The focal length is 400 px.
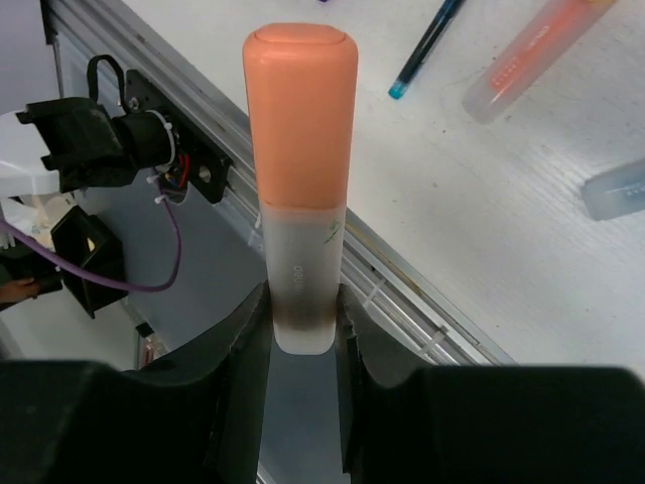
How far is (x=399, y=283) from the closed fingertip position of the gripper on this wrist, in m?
0.214

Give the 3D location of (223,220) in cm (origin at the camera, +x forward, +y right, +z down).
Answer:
(48.8, -12.3, -3.4)

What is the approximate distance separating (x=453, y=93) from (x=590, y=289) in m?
0.152

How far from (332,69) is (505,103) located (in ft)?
0.650

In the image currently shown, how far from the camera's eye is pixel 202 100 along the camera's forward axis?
16.95 inches

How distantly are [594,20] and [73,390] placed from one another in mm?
255

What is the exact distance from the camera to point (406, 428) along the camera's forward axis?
0.143ft

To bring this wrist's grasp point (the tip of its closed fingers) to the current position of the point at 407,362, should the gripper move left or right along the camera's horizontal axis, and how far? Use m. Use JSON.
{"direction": "right", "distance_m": 0.023}

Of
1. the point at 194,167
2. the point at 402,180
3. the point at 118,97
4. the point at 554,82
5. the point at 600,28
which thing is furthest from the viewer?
the point at 118,97

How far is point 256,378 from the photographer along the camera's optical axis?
0.103 meters

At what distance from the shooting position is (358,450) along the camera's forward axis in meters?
0.071

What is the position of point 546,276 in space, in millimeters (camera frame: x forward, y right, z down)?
(259, 148, 19)

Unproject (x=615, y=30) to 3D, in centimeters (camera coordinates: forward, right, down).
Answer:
(19.4, 14.5, -10.8)

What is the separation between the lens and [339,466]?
1.716 feet

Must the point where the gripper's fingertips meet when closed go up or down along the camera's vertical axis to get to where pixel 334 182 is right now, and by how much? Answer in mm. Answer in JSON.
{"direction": "up", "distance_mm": 33}

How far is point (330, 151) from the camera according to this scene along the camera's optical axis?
91 millimetres

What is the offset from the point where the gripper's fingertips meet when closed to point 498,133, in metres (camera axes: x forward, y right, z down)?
(0.097, 0.117, -0.088)

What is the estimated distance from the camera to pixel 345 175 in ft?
0.325

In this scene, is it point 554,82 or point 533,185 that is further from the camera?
point 533,185

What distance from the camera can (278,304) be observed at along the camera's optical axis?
133mm

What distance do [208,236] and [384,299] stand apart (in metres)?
0.272

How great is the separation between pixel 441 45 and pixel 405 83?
31 millimetres

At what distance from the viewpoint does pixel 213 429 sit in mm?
62

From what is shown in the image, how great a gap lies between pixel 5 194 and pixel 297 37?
383 millimetres

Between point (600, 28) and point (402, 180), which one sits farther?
point (402, 180)

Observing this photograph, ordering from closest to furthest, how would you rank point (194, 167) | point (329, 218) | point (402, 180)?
point (329, 218), point (402, 180), point (194, 167)
